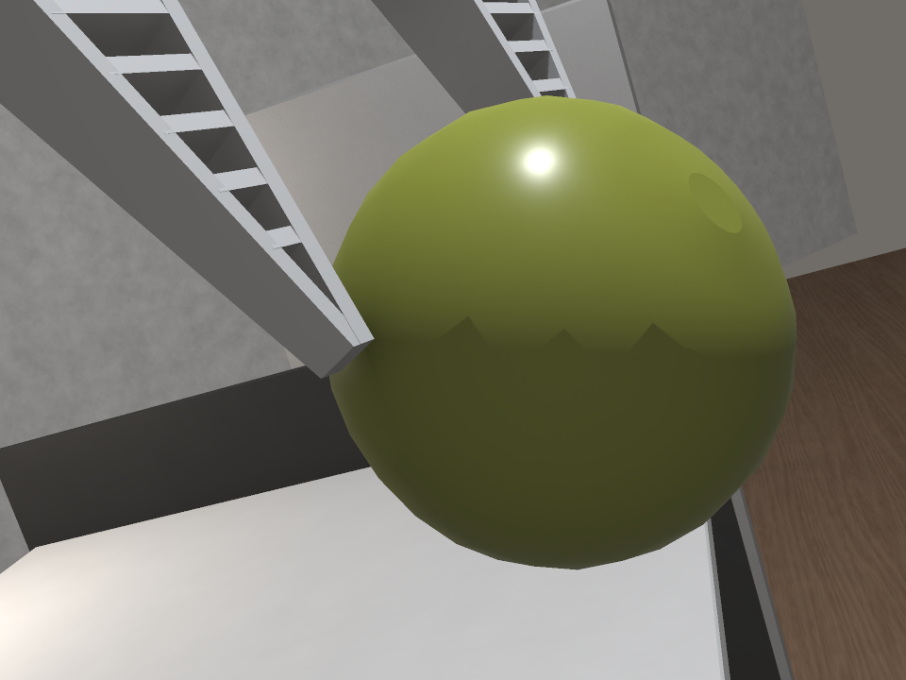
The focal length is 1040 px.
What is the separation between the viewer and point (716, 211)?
0.526 ft

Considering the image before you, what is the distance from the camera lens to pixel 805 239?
473.5 cm

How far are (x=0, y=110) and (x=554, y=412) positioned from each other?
3343 mm

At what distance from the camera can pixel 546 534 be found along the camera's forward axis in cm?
15.9

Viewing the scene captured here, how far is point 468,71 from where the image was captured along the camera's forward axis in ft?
0.76

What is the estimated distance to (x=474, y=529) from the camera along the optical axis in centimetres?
16.4

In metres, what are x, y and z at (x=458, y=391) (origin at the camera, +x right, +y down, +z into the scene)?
(0.001, 0.007, 0.149)

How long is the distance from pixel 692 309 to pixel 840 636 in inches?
69.29

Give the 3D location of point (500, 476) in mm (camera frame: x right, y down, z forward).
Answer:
(7, 20, 152)

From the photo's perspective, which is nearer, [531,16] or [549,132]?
[549,132]

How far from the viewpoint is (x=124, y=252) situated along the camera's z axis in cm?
329.3

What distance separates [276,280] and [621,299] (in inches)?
1.96

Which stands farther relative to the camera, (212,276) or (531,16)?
(531,16)

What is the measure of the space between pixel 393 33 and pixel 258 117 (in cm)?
255.8

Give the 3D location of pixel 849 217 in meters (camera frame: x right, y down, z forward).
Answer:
(1.859, -0.572, 4.872)

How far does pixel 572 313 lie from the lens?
0.14m

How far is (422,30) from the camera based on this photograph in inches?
9.30

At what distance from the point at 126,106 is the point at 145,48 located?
23 millimetres

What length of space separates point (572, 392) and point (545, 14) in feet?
3.74

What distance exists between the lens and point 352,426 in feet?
0.56

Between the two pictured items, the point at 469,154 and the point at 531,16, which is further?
the point at 531,16
